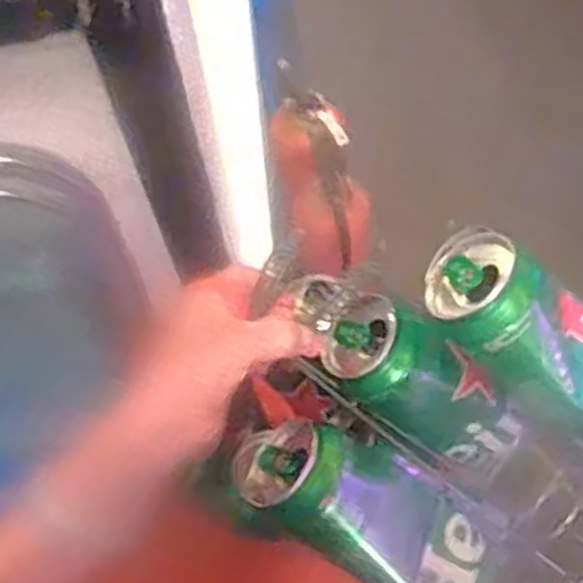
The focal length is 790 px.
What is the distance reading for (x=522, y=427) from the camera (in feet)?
1.764

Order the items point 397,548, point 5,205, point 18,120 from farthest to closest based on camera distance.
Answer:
point 5,205, point 18,120, point 397,548

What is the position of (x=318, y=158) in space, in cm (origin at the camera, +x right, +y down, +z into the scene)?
(5.1, -25.2, 149.4)

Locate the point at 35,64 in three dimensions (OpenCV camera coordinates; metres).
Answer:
(-0.233, -0.207, 0.724)

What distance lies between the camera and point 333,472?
1.460 ft

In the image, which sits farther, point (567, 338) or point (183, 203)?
point (183, 203)

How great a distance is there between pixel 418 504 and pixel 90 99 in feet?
1.734

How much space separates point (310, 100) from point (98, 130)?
2.576ft

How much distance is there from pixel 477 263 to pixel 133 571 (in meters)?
0.320

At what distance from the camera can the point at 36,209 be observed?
894 millimetres

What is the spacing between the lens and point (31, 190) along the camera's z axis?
0.867m

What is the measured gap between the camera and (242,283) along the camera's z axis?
0.503 meters

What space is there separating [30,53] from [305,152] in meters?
0.831

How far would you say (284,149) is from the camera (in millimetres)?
1493

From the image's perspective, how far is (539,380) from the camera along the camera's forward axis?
1.415ft

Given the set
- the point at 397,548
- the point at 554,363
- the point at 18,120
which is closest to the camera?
the point at 554,363

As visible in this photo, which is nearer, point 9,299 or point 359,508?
point 359,508

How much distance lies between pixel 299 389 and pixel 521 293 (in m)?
0.197

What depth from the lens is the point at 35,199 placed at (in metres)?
0.880

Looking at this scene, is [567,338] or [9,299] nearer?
[567,338]

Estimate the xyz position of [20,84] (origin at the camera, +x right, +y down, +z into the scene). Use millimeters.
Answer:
(-250, -191, 736)

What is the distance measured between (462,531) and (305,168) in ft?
3.525

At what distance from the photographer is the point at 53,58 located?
2.387ft
